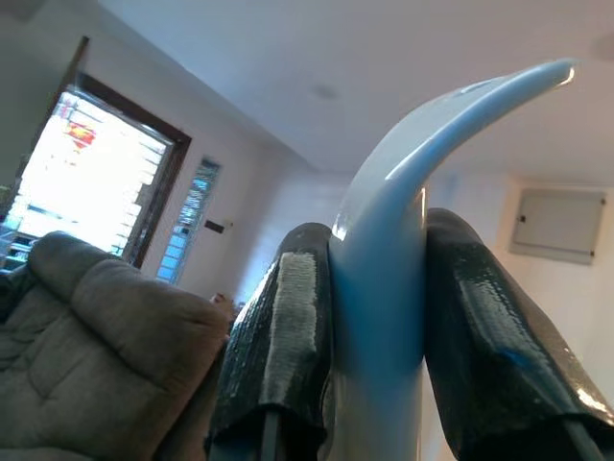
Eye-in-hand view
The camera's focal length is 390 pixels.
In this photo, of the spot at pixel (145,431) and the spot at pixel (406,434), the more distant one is the spot at pixel (145,431).
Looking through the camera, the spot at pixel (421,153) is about 68 mm away.
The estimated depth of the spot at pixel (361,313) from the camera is 77 mm.
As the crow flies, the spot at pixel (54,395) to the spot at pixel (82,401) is 102 mm.
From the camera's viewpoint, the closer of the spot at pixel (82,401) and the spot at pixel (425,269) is the spot at pixel (425,269).
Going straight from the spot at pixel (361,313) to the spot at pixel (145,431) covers 940 mm.
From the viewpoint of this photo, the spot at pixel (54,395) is 912 mm away.
